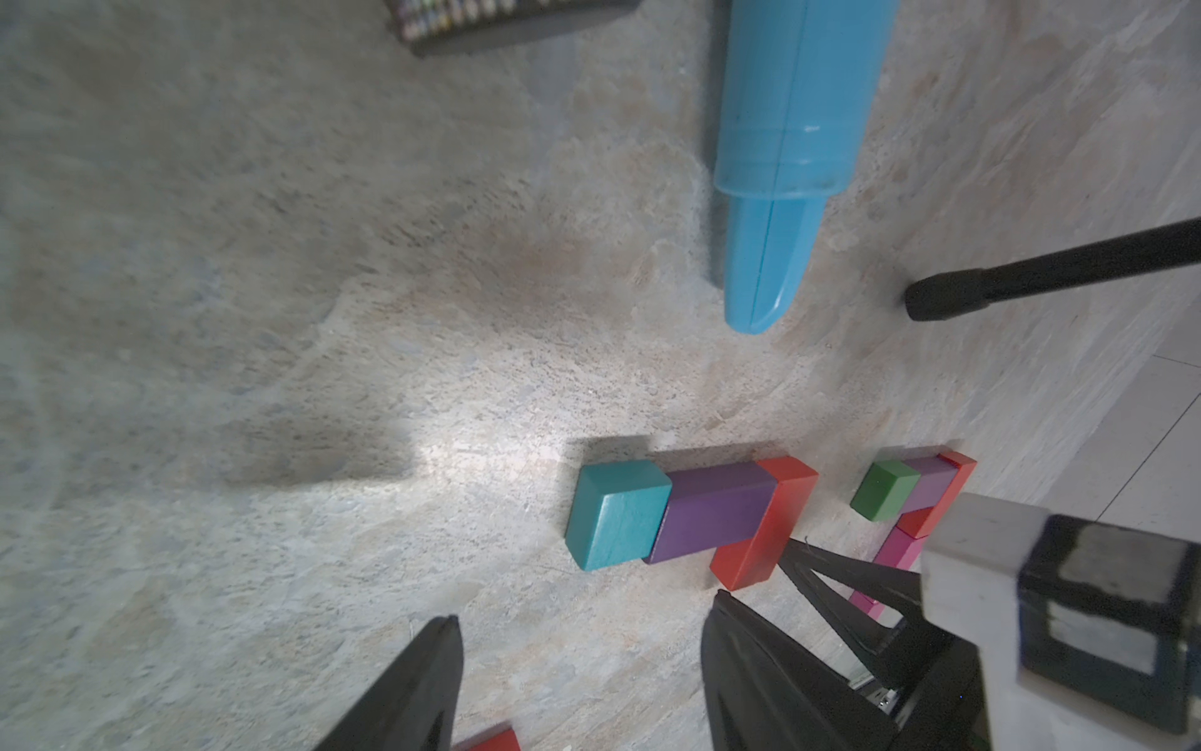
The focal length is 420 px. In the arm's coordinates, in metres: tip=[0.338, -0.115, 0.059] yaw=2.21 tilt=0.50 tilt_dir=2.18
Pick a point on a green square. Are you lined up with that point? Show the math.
Green square: at (890, 480)
Where the gripper would land: (514, 501)
Gap right in the picture ~ 0.212 m
Gap up in the picture ~ -0.063 m (measured parallel to the ground, though from here the point appears above the landing spot)
Picture right, in the arm's axes = (cos(yaw), sin(yaw)) = (cos(2.21), sin(2.21)) = (-0.597, 0.803)
Picture up, in the arm's axes = (-sin(yaw), cos(yaw)) = (-0.803, -0.597)
Move = gap right * picture right + gap up * picture up = 0.212 * (-0.597, 0.803) + (-0.063) * (-0.803, -0.597) = (-0.076, 0.208) m
Goal = tip + move = (0.338, -0.115) + (-0.076, 0.208) = (0.262, 0.093) m
Length of the move = sqrt((-0.076)**2 + 0.208**2) = 0.221 m
Lined up (within 0.02 m)? 0.221 >= 0.02, so no
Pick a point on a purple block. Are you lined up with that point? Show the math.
Purple block: at (719, 499)
Where the gripper would land: (514, 501)
Gap right in the picture ~ 0.073 m
Gap up in the picture ~ -0.018 m
Picture right, in the arm's axes = (cos(yaw), sin(yaw)) = (cos(2.21), sin(2.21)) = (-0.597, 0.803)
Picture up, in the arm's axes = (-sin(yaw), cos(yaw)) = (-0.803, -0.597)
Move = gap right * picture right + gap up * picture up = 0.073 * (-0.597, 0.803) + (-0.018) * (-0.803, -0.597) = (-0.029, 0.069) m
Goal = tip + move = (0.338, -0.115) + (-0.029, 0.069) = (0.309, -0.046) m
Length of the move = sqrt((-0.029)**2 + 0.069**2) = 0.075 m
Lined up (within 0.02 m)? 0.075 >= 0.02, so no
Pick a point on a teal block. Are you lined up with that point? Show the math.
Teal block: at (623, 491)
Where the gripper would land: (514, 501)
Gap right in the picture ~ 0.031 m
Gap up in the picture ~ 0.001 m
Picture right, in the arm's axes = (cos(yaw), sin(yaw)) = (cos(2.21), sin(2.21)) = (-0.597, 0.803)
Picture up, in the arm's axes = (-sin(yaw), cos(yaw)) = (-0.803, -0.597)
Move = gap right * picture right + gap up * picture up = 0.031 * (-0.597, 0.803) + 0.001 * (-0.803, -0.597) = (-0.019, 0.024) m
Goal = tip + move = (0.338, -0.115) + (-0.019, 0.024) = (0.319, -0.091) m
Length of the move = sqrt((-0.019)**2 + 0.024**2) = 0.031 m
Lined up (within 0.02 m)? 0.031 >= 0.02, so no
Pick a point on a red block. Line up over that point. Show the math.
Red block: at (744, 561)
Where the gripper would land: (514, 501)
Gap right in the picture ~ 0.099 m
Gap up in the picture ~ -0.064 m
Picture right, in the arm's axes = (cos(yaw), sin(yaw)) = (cos(2.21), sin(2.21)) = (-0.597, 0.803)
Picture up, in the arm's axes = (-sin(yaw), cos(yaw)) = (-0.803, -0.597)
Move = gap right * picture right + gap up * picture up = 0.099 * (-0.597, 0.803) + (-0.064) * (-0.803, -0.597) = (-0.008, 0.118) m
Goal = tip + move = (0.338, -0.115) + (-0.008, 0.118) = (0.330, 0.003) m
Length of the move = sqrt((-0.008)**2 + 0.118**2) = 0.118 m
Lined up to begin with (within 0.02 m)? 0.118 >= 0.02, so no
